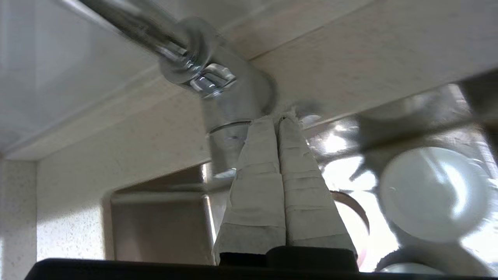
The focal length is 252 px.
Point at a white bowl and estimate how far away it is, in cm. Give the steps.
Position in the image: (432, 194)
Opposite edges: (405, 232), (463, 155)
Size in the image = √((463 − 405)² + (232 − 155)²) = 96 px
Actual size ≈ 13.3 cm
Depth = focal length × actual size / size in the image = 252 × 13.3 / 96 = 34.9 cm
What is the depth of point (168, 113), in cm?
33.0
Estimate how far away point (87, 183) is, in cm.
38.1
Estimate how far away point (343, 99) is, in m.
0.230
